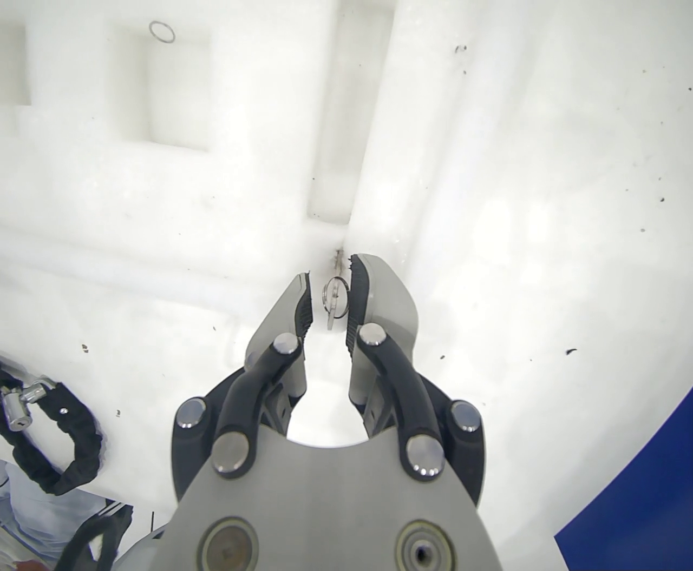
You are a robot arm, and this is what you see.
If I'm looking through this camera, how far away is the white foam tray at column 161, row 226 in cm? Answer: 13.5 cm
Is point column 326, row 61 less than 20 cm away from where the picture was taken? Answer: Yep
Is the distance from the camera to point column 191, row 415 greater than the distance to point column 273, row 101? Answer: Nope
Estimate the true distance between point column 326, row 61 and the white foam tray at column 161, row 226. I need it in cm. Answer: 11.3 cm
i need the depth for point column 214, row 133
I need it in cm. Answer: 11.1 cm
